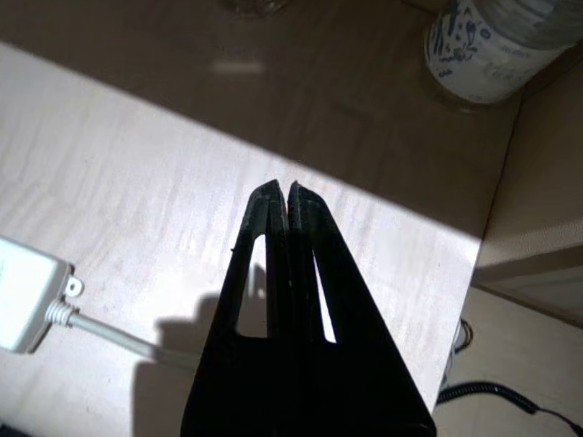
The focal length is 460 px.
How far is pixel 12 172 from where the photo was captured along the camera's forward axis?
277 mm

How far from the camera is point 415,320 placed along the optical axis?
29.3 centimetres

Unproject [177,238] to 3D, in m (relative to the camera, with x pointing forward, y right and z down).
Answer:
(0.283, -0.071, 0.013)

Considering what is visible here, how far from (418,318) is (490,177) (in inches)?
4.23

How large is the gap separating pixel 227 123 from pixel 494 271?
0.192 metres

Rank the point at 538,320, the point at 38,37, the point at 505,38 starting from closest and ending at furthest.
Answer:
the point at 505,38
the point at 38,37
the point at 538,320

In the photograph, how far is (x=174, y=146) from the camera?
29.9 centimetres

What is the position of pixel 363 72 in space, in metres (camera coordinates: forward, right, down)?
(0.331, 0.049, -0.102)

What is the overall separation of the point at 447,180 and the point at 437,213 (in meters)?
0.024

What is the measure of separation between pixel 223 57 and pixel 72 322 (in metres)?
0.200

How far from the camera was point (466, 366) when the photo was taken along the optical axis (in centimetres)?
103.9

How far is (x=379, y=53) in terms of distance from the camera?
13.21 inches

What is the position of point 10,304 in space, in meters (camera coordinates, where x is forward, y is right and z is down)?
(0.232, -0.149, 0.046)

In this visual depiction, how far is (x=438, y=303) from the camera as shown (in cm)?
29.8

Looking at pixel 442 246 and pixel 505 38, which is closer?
pixel 505 38

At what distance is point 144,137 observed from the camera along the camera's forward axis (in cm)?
29.7

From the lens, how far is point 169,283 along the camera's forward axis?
27.4 centimetres

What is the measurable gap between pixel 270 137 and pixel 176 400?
0.174 metres

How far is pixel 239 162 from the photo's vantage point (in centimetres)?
30.2

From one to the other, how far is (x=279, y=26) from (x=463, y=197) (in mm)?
174

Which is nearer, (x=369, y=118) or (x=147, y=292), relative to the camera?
(x=147, y=292)

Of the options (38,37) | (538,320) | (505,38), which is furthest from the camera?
(538,320)

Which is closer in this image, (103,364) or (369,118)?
(103,364)
